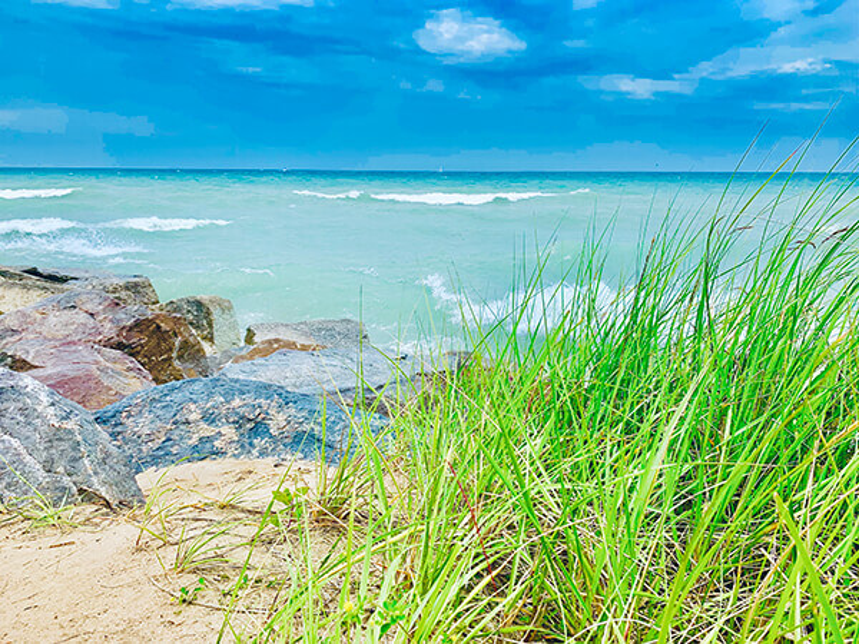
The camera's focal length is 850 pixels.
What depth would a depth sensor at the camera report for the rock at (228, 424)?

Approx. 3.98 m.

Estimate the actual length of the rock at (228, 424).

Approx. 1.35 m.

